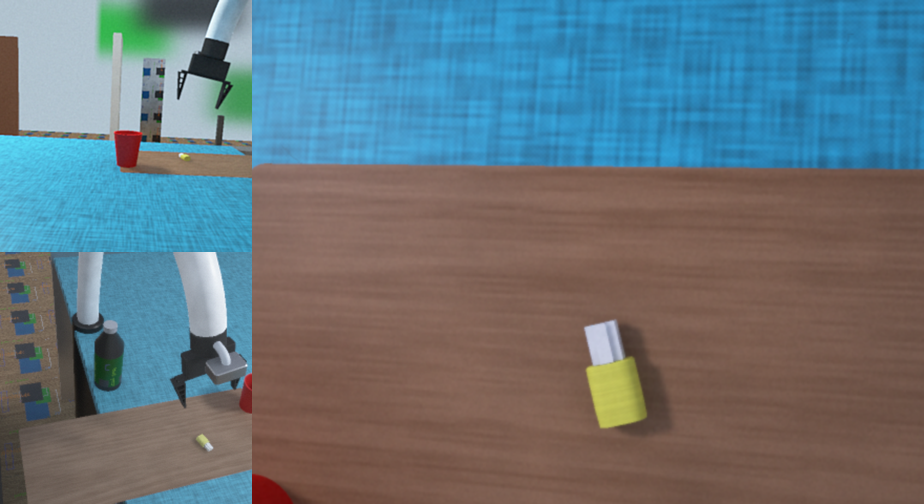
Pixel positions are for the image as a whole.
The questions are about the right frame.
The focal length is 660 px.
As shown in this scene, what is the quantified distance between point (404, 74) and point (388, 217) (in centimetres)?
6.2

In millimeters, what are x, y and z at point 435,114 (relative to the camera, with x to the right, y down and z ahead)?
(-64, -58, 277)

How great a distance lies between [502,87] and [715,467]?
172 millimetres

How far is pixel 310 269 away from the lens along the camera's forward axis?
284 millimetres

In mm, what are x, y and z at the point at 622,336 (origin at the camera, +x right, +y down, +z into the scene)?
(13, 33, 257)

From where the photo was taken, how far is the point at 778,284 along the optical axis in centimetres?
24.6

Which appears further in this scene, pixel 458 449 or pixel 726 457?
pixel 458 449

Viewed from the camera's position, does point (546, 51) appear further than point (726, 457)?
Yes

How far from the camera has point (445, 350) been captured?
270 millimetres

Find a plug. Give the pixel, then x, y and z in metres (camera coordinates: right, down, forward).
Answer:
[613,378], at (0.010, 0.047, 0.243)

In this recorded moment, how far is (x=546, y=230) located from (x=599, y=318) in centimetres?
4.1

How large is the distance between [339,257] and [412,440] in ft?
0.273

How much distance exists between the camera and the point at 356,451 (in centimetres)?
27.6

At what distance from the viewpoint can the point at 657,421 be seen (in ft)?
0.827

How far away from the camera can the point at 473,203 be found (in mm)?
272

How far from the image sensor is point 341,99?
286 millimetres

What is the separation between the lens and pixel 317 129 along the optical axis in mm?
288
